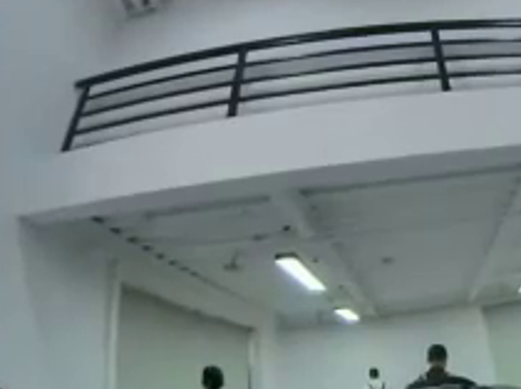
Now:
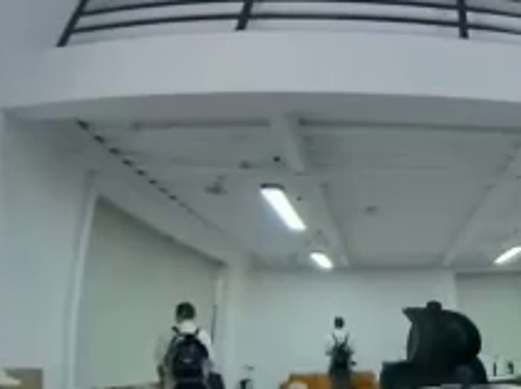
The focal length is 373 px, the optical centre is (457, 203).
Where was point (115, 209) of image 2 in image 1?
[140, 293]
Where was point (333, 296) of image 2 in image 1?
[364, 346]
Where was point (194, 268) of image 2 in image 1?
[225, 337]
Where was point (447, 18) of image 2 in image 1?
[428, 72]
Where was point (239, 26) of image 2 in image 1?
[230, 111]
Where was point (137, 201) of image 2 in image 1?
[160, 282]
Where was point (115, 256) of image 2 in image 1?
[146, 336]
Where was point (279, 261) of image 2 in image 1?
[306, 319]
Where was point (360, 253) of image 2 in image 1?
[385, 301]
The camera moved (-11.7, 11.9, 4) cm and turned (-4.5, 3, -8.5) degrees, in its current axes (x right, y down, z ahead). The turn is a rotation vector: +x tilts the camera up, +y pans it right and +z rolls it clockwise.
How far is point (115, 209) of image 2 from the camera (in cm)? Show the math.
Same point in image 1: (140, 293)
Lens distortion: too large to triangulate
Depth ≈ 290.8 cm
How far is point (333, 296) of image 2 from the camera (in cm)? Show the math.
Same point in image 1: (364, 346)
Lens distortion: too large to triangulate
Depth ≈ 639.5 cm
